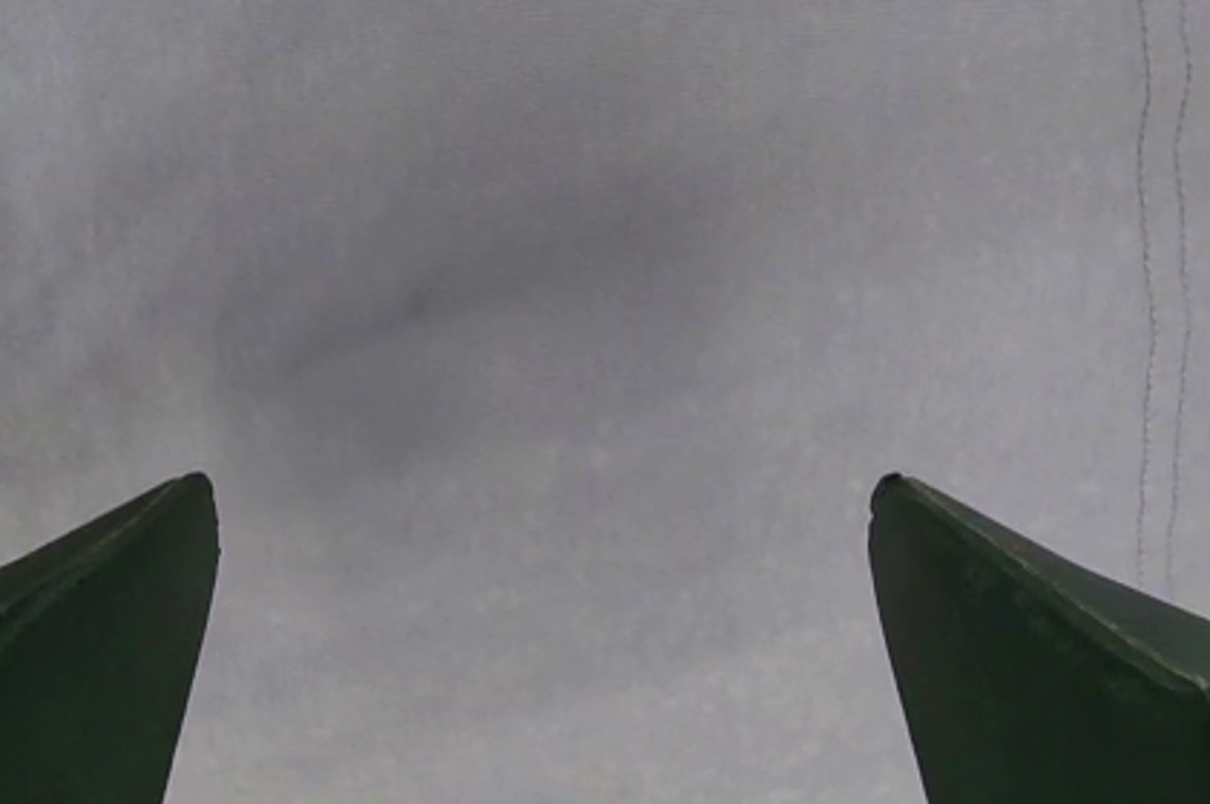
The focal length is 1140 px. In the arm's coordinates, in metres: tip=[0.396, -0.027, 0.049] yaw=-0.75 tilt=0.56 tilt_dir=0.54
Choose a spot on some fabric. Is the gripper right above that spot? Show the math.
Fabric: at (550, 122)
Going straight down, the gripper lands at: (503, 403)
Offset right in the picture ~ 0.007 m
Offset up in the picture ~ 0.045 m
Picture right, in the arm's axes = (cos(yaw), sin(yaw)) = (cos(-0.75), sin(-0.75)) = (0.732, -0.682)
Picture up, in the arm's axes = (-sin(yaw), cos(yaw)) = (0.682, 0.732)
Move = offset right * picture right + offset up * picture up = 0.007 * (0.732, -0.682) + 0.045 * (0.682, 0.732) = (0.036, 0.028) m
Goal = tip + move = (0.396, -0.027) + (0.036, 0.028) = (0.432, 0.001) m
Distance to move = sqrt(0.036**2 + 0.028**2) = 0.046 m
Lined up (within 0.02 m)? 0.046 >= 0.02, so no
